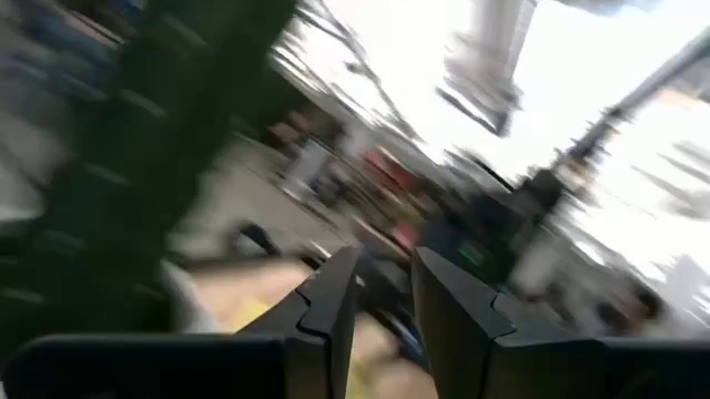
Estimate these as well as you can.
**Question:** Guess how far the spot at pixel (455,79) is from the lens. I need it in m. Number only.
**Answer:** 3.45

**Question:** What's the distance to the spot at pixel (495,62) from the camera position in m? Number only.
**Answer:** 3.22

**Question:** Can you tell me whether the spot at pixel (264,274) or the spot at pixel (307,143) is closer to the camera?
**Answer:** spot at pixel (264,274)

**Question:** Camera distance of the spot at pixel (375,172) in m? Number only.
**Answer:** 3.93

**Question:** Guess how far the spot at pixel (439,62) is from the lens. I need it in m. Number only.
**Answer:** 3.42

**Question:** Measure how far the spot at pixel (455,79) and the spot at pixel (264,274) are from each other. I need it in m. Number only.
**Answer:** 3.31

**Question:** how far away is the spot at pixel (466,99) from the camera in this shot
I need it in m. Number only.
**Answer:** 3.51

